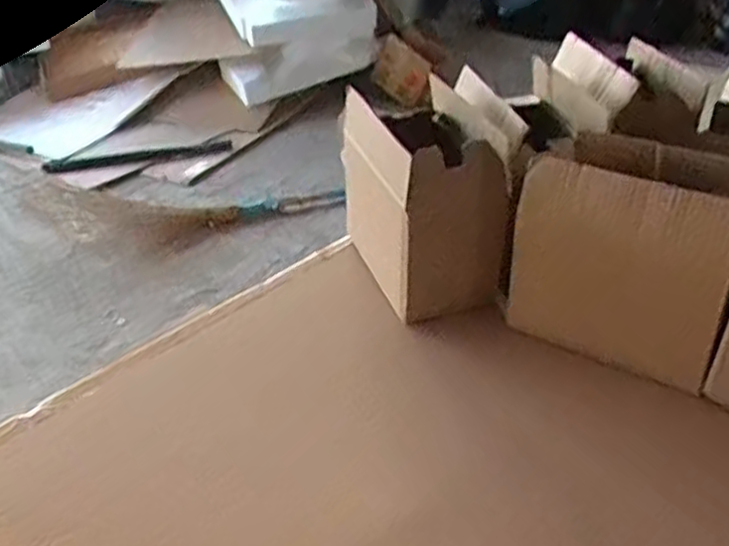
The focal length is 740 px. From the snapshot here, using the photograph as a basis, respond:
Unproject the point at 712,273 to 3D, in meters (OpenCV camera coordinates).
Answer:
(0.357, 0.001, 0.758)

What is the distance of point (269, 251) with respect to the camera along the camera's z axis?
2747 mm

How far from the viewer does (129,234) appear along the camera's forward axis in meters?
2.609

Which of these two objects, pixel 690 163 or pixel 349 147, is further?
pixel 349 147

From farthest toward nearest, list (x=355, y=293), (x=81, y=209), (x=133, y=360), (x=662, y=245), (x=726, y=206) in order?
1. (x=81, y=209)
2. (x=355, y=293)
3. (x=133, y=360)
4. (x=662, y=245)
5. (x=726, y=206)

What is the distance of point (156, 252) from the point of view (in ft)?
8.662

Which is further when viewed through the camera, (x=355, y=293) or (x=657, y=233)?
(x=355, y=293)

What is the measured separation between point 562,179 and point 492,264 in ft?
0.458

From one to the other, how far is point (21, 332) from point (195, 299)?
0.620 metres

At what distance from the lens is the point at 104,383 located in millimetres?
841

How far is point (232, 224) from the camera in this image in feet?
9.329

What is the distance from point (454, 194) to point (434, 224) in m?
0.043

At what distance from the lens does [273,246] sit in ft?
9.109

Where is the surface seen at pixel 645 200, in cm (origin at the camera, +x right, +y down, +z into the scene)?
(28.9, -7.5, 76.1)

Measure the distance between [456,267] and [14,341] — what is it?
1.645 meters

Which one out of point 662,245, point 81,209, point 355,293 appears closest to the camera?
point 662,245

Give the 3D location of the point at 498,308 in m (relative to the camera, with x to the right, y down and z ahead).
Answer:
(0.166, 0.044, 0.920)

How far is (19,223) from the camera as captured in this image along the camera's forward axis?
269.0 centimetres

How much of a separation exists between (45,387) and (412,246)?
1458 millimetres

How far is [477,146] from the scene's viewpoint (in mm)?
847

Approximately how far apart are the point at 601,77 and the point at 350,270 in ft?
1.428

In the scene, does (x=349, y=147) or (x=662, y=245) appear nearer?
(x=662, y=245)

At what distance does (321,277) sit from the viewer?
0.970 m
